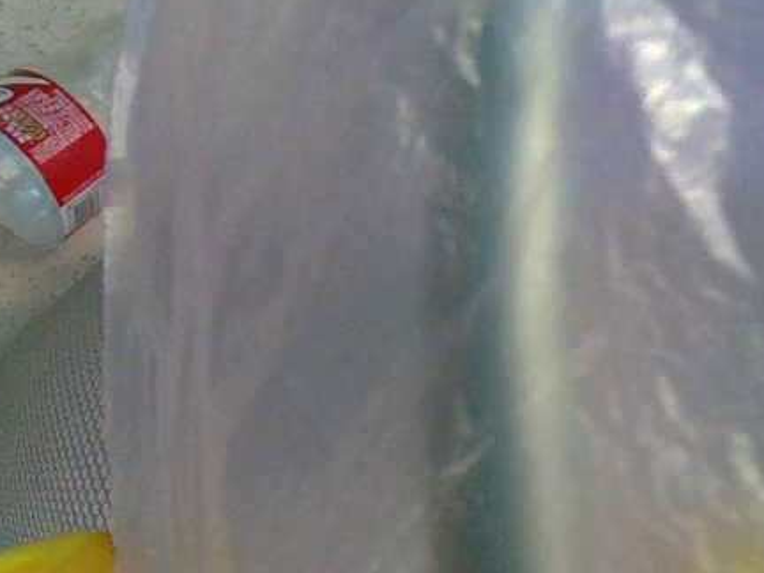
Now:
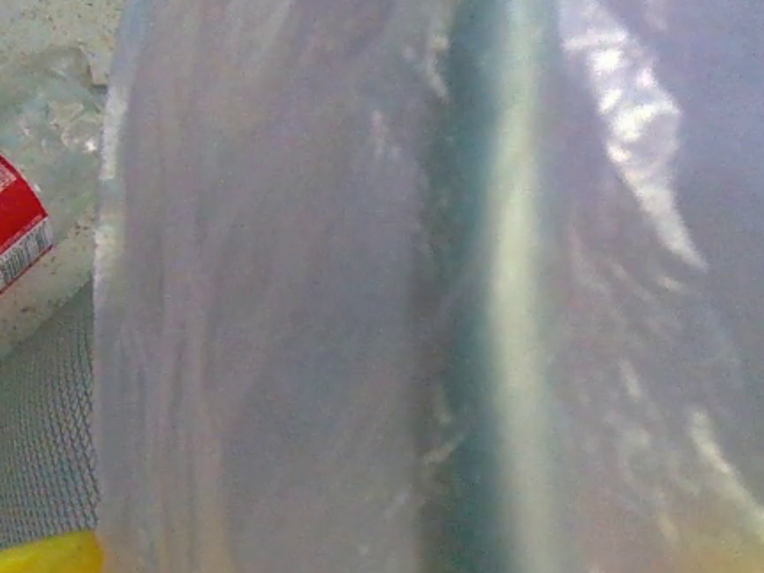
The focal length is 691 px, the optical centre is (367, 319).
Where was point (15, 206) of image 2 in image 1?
[90, 152]
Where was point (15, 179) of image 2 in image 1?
[92, 127]
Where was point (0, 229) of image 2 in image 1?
[76, 172]
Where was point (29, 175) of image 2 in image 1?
[103, 126]
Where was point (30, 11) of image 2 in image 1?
out of view
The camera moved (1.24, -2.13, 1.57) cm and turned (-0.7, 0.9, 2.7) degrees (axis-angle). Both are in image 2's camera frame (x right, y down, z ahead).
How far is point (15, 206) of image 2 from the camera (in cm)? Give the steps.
Same point in image 1: (90, 152)
Lens distortion: small
Corrected for the turn = (90, 152) rotated by (0.7, -0.9, -2.7) degrees = (69, 156)
Disparity in x = 69 - 15 = 54 px
Pixels from centre = 69 - 367 = -298 px
Depth = (focal length * move right - pixels from centre * move ahead) / disparity = (691 * 1.24 - (-298) * 1.57) / 54 = (856.84 - (-467.86)) / 54 = 1324.7 / 54 = 24.5 cm
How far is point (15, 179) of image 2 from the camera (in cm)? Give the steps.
Same point in image 1: (92, 127)
Lens distortion: small
Corrected for the turn = (92, 127) rotated by (0.7, -0.9, -2.7) degrees = (69, 130)
Disparity in x = 69 - 15 = 54 px
Pixels from centre = 69 - 367 = -298 px
Depth = (focal length * move right - pixels from centre * move ahead) / disparity = (691 * 1.24 - (-298) * 1.57) / 54 = (856.84 - (-467.86)) / 54 = 1324.7 / 54 = 24.5 cm
